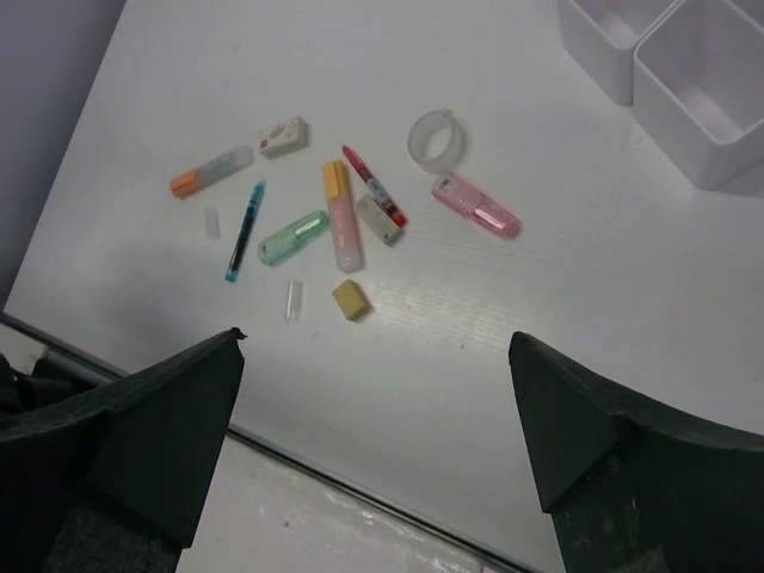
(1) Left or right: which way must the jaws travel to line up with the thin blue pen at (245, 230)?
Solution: From what I can see, left.
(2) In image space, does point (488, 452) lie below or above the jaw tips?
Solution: Point (488, 452) appears below the jaw tips in the picture.
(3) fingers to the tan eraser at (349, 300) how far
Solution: It measures 28.3 centimeters.
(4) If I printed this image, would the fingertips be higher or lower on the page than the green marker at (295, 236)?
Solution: The fingertips are lower in the image.
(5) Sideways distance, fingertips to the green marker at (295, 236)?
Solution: Approximately 9.4 centimeters to the left.
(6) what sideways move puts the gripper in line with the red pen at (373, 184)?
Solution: It comes to 1.5 centimeters to the left.
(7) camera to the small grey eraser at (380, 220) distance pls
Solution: 43.6 centimeters from the camera.
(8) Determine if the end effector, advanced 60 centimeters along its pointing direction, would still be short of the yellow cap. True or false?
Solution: False.
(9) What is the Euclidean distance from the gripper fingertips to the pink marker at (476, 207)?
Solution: 27.6 centimeters, roughly.
